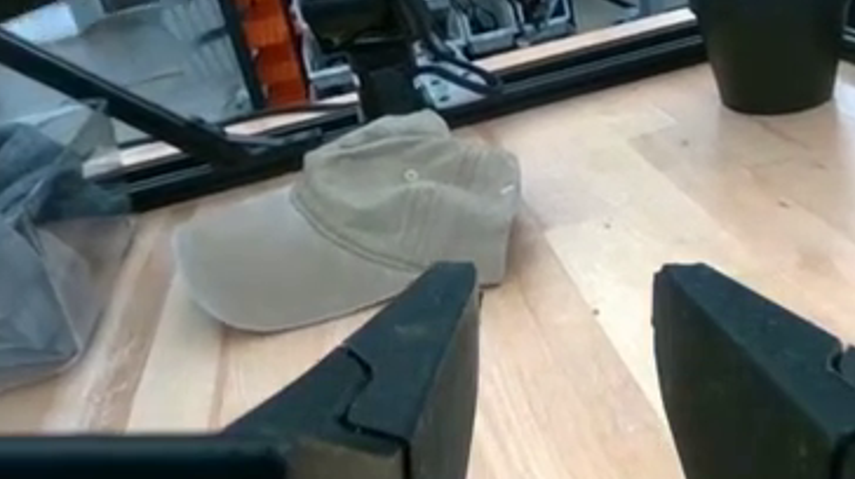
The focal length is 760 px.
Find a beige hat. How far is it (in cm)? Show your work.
Position in the image: (402, 200)
Edges: (178, 257), (518, 183)
Apparent size = sqrt((518 - 178)^2 + (257 - 183)^2) = 348 px
Real size ≈ 19.8 cm
Distance = focal length * real size / apparent size = 760 * 19.8 / 348 = 43.2 cm
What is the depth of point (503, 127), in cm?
62.7
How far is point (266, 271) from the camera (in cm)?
42.2
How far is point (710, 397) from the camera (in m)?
0.084
